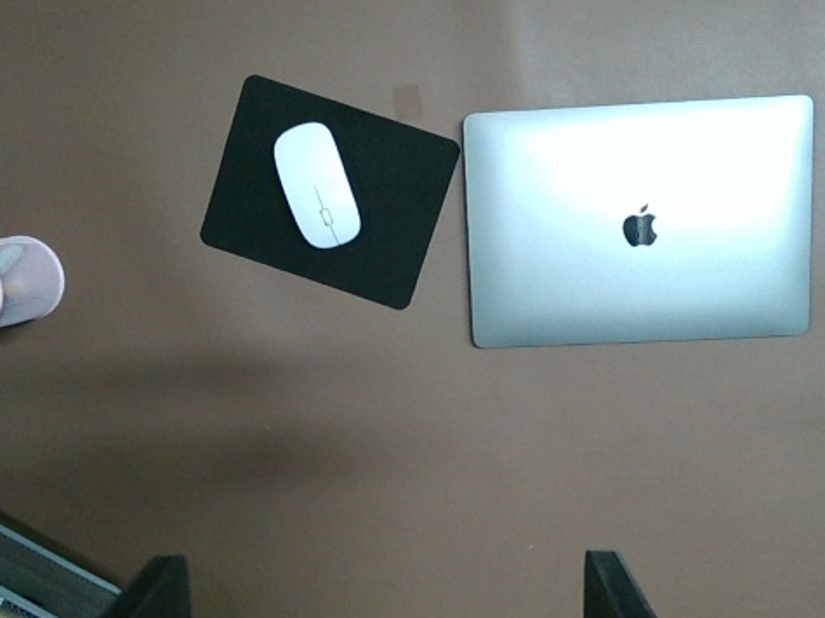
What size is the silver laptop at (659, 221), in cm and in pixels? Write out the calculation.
Real size ≈ 29.9 cm
Endpoints: (469, 230), (809, 214)
Size in the image = √((809 - 469)² + (230 - 214)²) = 340 px
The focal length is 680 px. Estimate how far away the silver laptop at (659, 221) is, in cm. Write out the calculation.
Distance from the camera = focal length × real size / size in the image = 680 × 29.9 / 340 = 59.8 cm
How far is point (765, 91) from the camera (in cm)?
58.2
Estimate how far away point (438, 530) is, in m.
0.656
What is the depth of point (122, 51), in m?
0.612
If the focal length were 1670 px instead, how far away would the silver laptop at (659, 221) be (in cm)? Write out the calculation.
Distance from the camera = focal length × real size / size in the image = 1670 × 29.9 / 340 = 146.9 cm
